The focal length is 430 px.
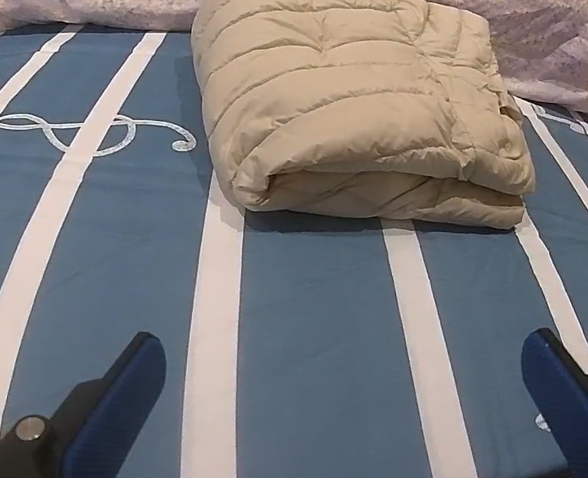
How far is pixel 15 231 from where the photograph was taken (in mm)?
269

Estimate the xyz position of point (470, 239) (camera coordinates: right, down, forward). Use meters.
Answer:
(0.146, 0.001, 0.339)

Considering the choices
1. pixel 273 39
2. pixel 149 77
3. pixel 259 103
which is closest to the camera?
pixel 259 103

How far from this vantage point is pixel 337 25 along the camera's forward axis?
0.361 metres

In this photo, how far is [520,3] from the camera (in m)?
0.489

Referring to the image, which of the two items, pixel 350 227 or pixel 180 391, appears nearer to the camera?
pixel 180 391

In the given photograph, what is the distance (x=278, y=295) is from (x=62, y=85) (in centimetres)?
33.4

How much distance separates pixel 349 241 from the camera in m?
0.316

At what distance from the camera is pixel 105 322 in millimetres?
241

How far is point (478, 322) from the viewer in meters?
0.282

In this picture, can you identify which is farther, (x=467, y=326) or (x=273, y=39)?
(x=273, y=39)

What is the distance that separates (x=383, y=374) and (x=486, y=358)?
0.076 m

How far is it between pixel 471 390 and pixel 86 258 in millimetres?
264

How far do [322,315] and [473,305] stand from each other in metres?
0.112

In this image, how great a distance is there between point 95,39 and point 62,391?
1.488 ft

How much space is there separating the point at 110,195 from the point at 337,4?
0.893ft

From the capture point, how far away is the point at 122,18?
1.599 ft

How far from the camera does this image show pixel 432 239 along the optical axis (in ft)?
1.089

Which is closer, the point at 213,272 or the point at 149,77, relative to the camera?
the point at 213,272

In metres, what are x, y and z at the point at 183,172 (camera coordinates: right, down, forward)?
(-0.089, -0.053, 0.339)

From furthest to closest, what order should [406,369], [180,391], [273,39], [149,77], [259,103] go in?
[149,77] → [273,39] → [259,103] → [406,369] → [180,391]

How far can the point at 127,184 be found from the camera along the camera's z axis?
32.0 cm

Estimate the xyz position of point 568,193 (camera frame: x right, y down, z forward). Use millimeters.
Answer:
(309, -49, 418)
